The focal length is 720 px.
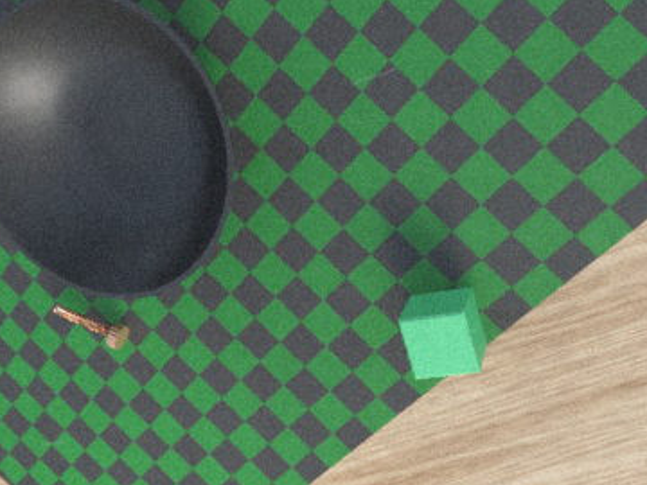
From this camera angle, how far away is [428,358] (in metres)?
0.327

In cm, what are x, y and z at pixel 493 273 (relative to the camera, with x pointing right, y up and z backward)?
(7.8, -1.4, -33.6)

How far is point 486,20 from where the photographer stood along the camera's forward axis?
11.85 inches

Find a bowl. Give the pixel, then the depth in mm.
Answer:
(99, 142), 376 mm

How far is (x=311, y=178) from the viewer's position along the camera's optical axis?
13.73 inches

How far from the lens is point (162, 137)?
36.3cm

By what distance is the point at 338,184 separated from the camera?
0.345 metres

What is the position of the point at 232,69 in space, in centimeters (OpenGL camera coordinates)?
(-4.4, 8.4, -34.3)

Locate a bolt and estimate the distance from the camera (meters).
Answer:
(112, 333), 0.405 meters

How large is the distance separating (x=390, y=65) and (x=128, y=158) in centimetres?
14.8

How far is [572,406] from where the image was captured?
1.138 ft

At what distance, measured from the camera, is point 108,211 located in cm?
38.3

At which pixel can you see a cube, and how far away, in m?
(443,333), 0.321 m

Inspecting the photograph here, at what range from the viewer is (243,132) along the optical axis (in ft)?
1.155
